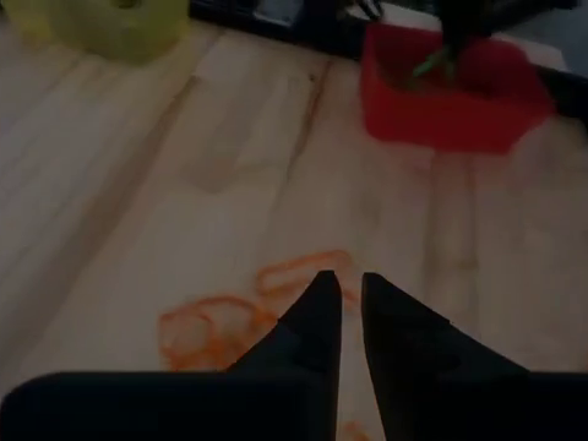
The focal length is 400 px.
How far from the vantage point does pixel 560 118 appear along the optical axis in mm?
482

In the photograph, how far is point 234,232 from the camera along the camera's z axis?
12.90 inches

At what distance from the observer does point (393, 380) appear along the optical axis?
75 millimetres

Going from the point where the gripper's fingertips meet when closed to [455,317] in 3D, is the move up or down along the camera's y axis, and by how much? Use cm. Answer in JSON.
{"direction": "down", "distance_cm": 5.6}

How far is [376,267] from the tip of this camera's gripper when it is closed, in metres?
0.219

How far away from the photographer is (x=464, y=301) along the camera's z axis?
0.309 meters

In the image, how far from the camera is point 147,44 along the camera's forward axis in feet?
1.423

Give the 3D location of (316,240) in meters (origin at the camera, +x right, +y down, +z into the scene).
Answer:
(0.019, 0.017, 0.331)

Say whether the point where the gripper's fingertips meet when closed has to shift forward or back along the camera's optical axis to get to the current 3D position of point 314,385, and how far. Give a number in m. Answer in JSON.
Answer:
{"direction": "back", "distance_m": 0.067}

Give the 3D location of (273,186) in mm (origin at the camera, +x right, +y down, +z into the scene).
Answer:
(-18, -30, 362)

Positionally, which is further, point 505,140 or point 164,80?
point 164,80

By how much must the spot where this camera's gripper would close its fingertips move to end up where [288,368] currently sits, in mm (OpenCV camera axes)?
(-18, 2, -50)

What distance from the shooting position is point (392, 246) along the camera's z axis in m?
0.335

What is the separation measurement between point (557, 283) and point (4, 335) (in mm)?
420

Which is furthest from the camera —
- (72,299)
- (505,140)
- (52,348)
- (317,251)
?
(505,140)

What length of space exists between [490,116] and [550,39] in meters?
0.311

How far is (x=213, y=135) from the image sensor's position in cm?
39.4

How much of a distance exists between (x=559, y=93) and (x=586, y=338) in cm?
33.4

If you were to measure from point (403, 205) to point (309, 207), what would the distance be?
9.0 cm

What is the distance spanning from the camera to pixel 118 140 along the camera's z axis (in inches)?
14.83

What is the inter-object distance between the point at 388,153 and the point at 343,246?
0.429 ft

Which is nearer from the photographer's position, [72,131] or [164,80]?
[72,131]

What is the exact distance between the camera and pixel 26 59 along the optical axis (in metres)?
0.433

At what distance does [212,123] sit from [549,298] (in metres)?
0.349

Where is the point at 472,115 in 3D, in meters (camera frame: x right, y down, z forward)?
(0.176, -0.103, 0.382)

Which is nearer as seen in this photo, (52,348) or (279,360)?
(279,360)

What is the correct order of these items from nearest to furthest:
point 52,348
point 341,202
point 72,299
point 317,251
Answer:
point 52,348 < point 72,299 < point 317,251 < point 341,202
